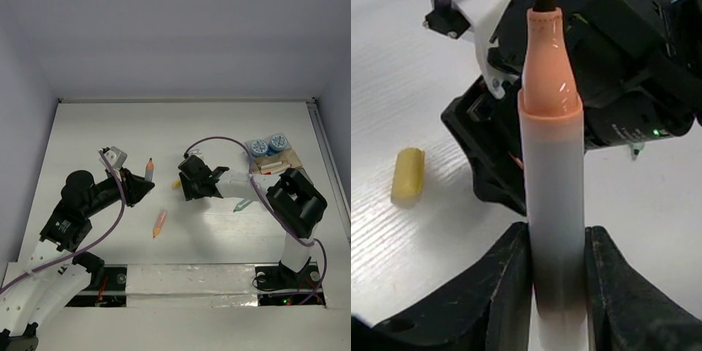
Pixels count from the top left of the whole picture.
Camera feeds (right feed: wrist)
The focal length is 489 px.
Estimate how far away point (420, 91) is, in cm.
44.7
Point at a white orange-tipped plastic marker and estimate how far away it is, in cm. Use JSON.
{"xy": [554, 187], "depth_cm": 11.5}
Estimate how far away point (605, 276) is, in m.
0.100
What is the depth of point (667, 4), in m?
0.259
